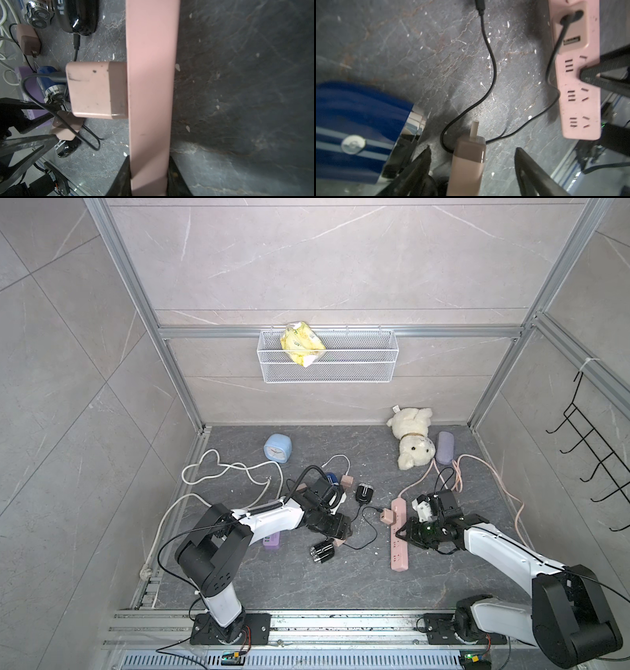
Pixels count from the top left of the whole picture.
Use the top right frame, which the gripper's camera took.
In terms of depth, which comes first from the camera: the point at (353, 90) or the desk @ (400, 51)? -> point at (353, 90)
In terms of depth, which comes first from the camera: the point at (427, 22) or the point at (462, 116)? -> point at (427, 22)
In terms of depth, which comes first from the camera: the point at (379, 75) or the point at (504, 131)? -> point at (379, 75)
In terms of depth, which comes first from the camera: the point at (343, 38) or the point at (503, 101)? -> point at (343, 38)
